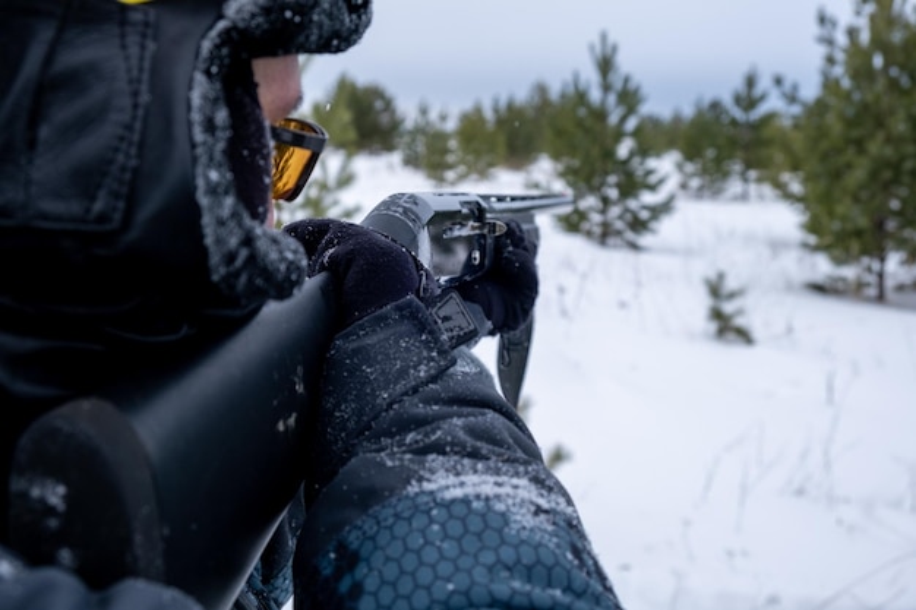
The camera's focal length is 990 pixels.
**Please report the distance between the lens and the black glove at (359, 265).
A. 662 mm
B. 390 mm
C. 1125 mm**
A

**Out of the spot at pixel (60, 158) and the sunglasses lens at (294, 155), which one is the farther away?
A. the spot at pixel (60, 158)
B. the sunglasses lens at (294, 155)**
B

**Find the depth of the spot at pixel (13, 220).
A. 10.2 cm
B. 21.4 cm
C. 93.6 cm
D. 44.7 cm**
D

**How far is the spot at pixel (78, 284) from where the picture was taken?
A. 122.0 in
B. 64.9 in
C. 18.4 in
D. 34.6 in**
C

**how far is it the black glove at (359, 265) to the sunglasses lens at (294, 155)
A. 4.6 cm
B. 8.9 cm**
B

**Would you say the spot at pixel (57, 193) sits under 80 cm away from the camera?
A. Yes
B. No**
A

